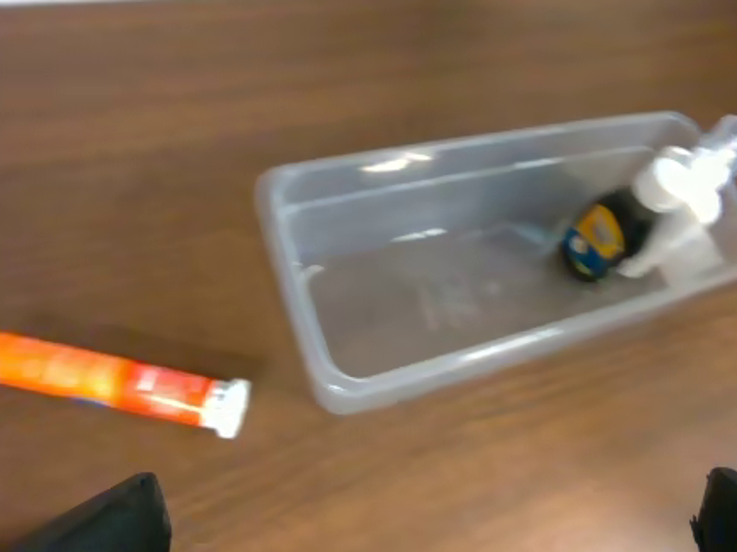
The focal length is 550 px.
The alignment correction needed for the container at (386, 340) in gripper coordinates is 3.5 cm left and 11.6 cm down.
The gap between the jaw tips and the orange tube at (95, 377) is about 27.8 cm.
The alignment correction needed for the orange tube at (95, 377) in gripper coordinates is 18.8 cm left and 9.5 cm down.
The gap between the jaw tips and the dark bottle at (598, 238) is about 34.1 cm.
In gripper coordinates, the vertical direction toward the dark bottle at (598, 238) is down.
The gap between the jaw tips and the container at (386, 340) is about 28.8 cm.
